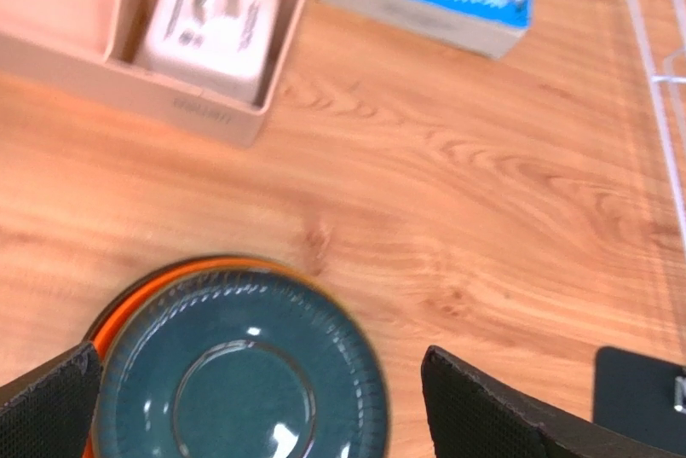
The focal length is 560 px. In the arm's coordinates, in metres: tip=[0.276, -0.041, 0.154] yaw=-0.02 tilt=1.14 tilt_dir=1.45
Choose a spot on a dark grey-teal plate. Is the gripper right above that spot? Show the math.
Dark grey-teal plate: at (241, 427)
Where the gripper would land: (208, 388)
Error right in the image ≈ 0.016 m
Error up in the image ≈ -0.019 m
Image right, in the arm's axes = (cos(yaw), sin(yaw)) = (cos(-0.02), sin(-0.02)) = (1.000, -0.020)
Image up, in the arm's axes = (-sin(yaw), cos(yaw)) = (0.020, 1.000)
Move = error right × image right + error up × image up = 0.016 × (1.000, -0.020) + (-0.019) × (0.020, 1.000) = (0.016, -0.019) m
Goal = tip + move = (0.276, -0.041) + (0.016, -0.019) = (0.292, -0.060) m
Length of the move = √(0.016² + (-0.019)²) = 0.025 m
Lined up (within 0.02 m)? 0.025 ≥ 0.02, so no
